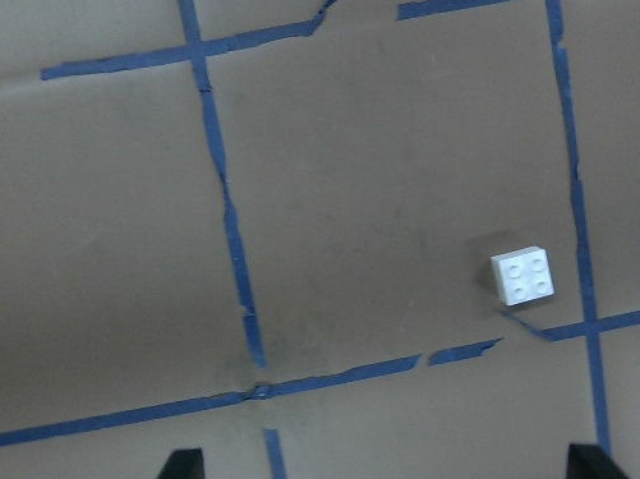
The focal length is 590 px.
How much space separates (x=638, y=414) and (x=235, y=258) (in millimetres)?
314

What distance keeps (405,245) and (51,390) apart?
0.873 ft

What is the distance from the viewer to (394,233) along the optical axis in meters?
0.408

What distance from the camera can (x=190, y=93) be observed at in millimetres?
397

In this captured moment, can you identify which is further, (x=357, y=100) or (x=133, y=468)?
(x=133, y=468)

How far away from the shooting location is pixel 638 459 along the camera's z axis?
1.415 feet

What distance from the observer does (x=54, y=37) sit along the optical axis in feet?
1.286

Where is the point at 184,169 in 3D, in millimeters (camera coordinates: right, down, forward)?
(-91, -47, 402)

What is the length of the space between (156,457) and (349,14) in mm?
334

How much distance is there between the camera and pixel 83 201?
404 mm

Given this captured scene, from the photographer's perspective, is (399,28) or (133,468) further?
(133,468)

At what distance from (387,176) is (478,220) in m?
0.070

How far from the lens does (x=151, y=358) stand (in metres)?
0.417

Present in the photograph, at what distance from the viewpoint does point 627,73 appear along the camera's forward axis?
0.397 m

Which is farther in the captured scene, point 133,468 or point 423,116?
point 133,468

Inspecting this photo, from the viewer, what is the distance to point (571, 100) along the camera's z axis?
1.309 feet

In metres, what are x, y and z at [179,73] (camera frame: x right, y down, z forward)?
(-0.092, -0.109, 0.395)

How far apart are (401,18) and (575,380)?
0.282 metres

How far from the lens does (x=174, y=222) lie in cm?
40.6

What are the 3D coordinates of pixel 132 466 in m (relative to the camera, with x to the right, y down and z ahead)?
(-0.134, 0.162, 0.426)

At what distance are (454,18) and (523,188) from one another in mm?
123
